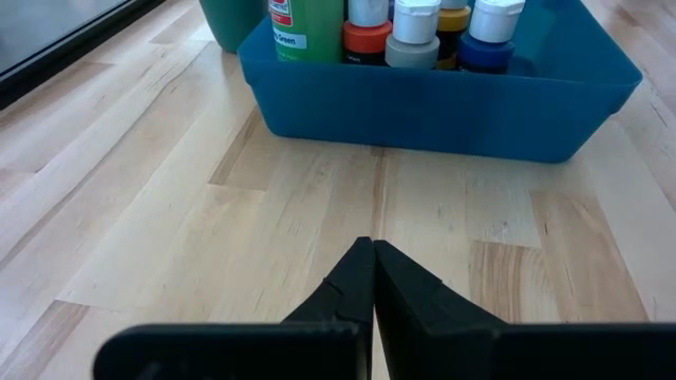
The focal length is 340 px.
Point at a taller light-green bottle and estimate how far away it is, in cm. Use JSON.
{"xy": [306, 26], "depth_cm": 21.2}
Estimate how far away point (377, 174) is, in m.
0.24
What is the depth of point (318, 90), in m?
0.23
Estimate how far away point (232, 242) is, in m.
0.21
